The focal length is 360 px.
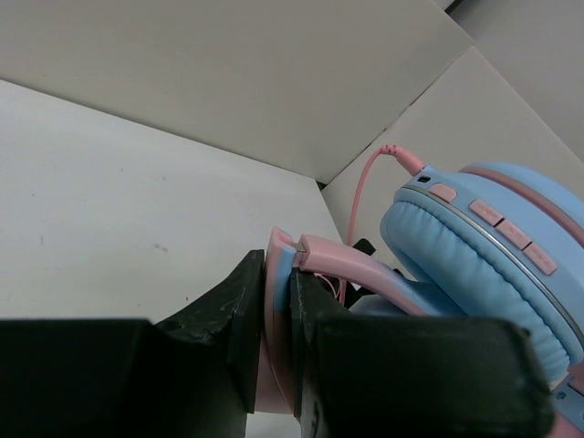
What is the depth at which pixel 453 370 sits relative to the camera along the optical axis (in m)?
0.031

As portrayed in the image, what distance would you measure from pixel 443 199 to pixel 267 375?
0.082 meters

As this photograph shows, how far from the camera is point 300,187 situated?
106.2 cm

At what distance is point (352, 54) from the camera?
2.551ft

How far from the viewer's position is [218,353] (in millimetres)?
62

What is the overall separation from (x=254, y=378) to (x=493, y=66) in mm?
930

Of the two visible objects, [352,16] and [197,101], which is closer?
[352,16]

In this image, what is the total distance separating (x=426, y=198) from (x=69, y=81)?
733 millimetres

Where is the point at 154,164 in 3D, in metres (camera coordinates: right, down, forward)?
(-0.278, -0.117, 0.722)

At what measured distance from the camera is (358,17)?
0.708 meters

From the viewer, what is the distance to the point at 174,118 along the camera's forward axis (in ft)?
2.570

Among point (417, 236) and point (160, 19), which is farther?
point (160, 19)

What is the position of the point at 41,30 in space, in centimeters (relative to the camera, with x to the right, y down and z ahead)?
(-39.6, -30.3, 56.1)

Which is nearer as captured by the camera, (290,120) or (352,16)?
(352,16)

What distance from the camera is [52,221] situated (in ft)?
1.709

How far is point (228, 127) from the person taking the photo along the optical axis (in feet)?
2.798

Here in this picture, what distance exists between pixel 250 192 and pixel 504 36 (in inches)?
26.47

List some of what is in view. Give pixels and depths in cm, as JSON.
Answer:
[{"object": "ear cup", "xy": [474, 265], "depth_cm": 10.7}]
